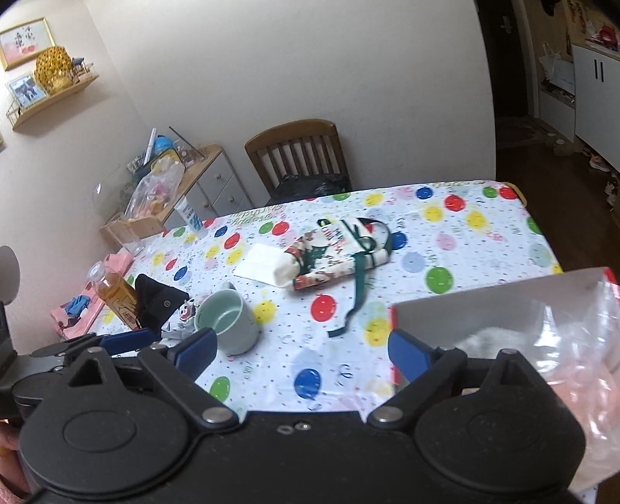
<question>What's the distance to pixel <276, 96> from the camera position? Tell me briefly.</question>
<answer>Roughly 110.1 cm.</answer>
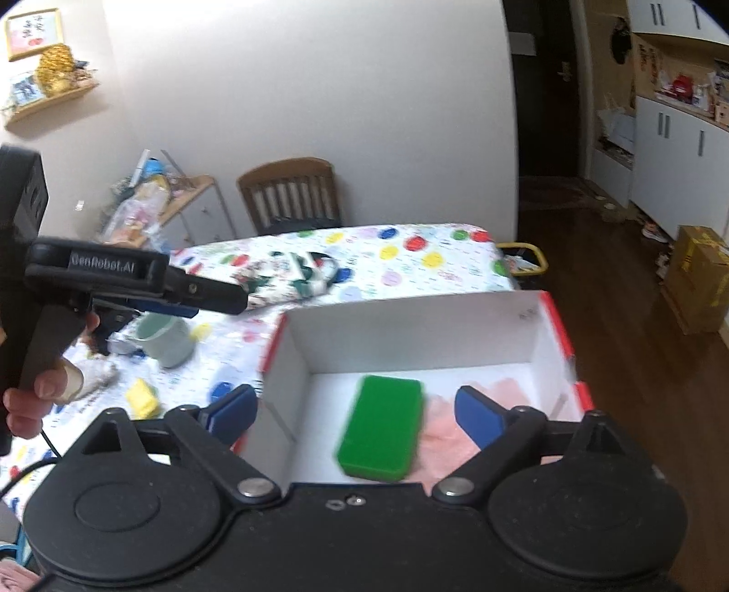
<question>What's the distance to pixel <197, 121> from the camera position? Tell me briefly.</question>
<answer>Roughly 118.9 cm.</answer>
